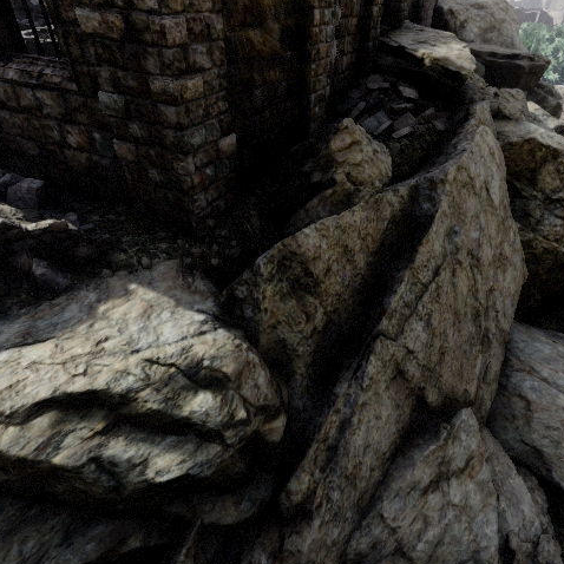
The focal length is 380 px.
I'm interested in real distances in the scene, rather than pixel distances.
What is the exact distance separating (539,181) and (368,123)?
6960mm

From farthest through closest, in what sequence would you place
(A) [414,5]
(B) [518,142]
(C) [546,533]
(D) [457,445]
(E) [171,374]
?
(A) [414,5]
(B) [518,142]
(C) [546,533]
(D) [457,445]
(E) [171,374]

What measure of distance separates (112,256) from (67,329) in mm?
1545

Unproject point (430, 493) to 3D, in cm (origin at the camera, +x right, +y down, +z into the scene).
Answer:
(272, 388, 664)

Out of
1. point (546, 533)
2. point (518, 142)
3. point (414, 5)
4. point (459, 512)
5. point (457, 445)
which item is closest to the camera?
point (459, 512)

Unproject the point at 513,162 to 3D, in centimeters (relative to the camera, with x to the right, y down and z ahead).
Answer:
(831, -428, 1286)

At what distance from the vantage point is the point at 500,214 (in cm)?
1092

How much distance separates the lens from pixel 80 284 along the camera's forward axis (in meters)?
5.81

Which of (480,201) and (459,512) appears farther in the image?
(480,201)

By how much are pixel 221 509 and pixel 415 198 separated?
7.26 m

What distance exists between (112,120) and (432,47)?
42.8 feet

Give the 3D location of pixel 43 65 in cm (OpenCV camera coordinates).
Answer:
(-388, -354, 661)

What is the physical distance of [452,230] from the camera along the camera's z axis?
8735 mm

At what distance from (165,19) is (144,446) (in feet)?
16.4

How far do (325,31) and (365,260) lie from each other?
5.62 meters

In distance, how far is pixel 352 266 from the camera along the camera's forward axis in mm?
7021

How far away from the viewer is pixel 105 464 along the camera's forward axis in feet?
13.8

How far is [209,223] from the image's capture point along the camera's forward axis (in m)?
6.56

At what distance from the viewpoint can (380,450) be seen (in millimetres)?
6295

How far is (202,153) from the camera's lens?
601 centimetres

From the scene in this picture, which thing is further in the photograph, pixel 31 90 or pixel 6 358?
pixel 31 90

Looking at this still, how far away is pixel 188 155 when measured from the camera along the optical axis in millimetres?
5722

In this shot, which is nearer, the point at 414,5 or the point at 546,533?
the point at 546,533
